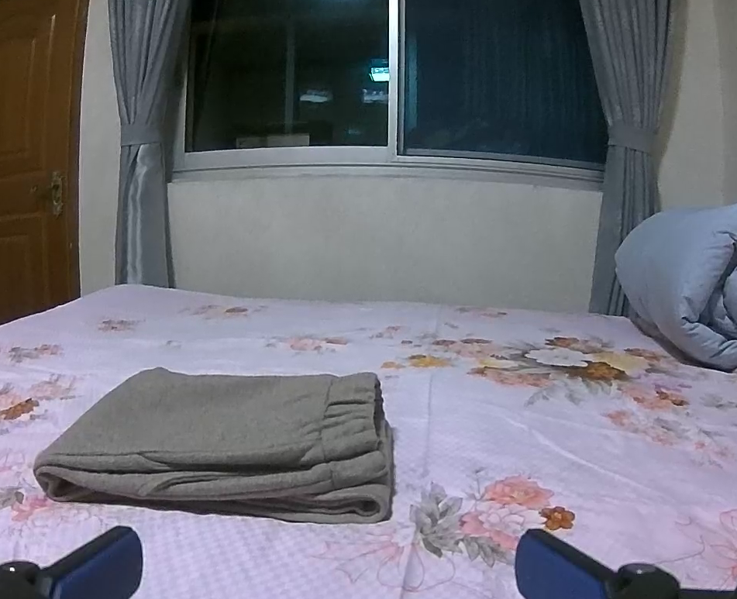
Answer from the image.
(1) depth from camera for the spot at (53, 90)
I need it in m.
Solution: 2.07
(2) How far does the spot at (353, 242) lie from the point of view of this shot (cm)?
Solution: 202
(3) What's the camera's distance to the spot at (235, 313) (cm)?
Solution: 133
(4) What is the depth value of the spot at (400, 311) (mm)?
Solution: 1343
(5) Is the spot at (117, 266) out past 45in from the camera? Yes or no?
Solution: Yes.
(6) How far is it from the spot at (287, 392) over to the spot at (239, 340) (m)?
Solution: 0.49
